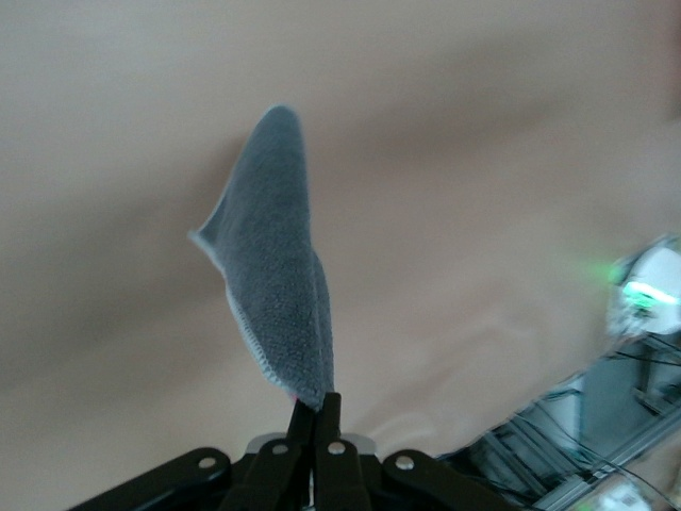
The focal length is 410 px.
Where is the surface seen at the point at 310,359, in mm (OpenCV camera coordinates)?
(-11, 34, 140)

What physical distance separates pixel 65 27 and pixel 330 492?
0.488m

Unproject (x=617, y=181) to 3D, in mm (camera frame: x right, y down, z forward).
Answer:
(547, -157, 816)

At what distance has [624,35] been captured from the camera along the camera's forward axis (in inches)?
27.06

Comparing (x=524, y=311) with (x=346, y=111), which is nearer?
(x=346, y=111)

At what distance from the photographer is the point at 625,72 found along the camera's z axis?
71.9 cm

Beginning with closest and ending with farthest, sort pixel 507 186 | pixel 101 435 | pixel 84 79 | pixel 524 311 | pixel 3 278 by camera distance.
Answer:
pixel 84 79 → pixel 3 278 → pixel 101 435 → pixel 507 186 → pixel 524 311

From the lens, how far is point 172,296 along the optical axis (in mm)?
531

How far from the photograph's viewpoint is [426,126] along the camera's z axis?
1.948 feet

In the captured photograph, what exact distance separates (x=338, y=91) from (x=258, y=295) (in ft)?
1.433

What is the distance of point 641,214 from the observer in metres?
0.888

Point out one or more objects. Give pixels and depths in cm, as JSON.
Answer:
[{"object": "cloth", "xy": [280, 283], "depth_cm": 15.2}]

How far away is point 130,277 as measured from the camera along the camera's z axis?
0.500m

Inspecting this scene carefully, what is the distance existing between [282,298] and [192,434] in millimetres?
570

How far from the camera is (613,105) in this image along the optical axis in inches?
29.00

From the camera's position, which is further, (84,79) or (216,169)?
(216,169)

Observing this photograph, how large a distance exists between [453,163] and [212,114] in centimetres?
36.1

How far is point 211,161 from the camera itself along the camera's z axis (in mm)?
491
